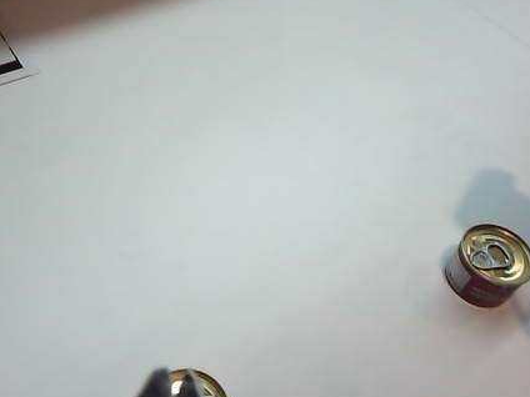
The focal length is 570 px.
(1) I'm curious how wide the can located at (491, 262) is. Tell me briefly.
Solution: From the image, the width of the can located at (491, 262) is estimated at 65 millimeters.
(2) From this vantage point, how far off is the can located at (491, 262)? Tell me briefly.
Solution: The can located at (491, 262) lies at roughly 428 millimeters from the camera.
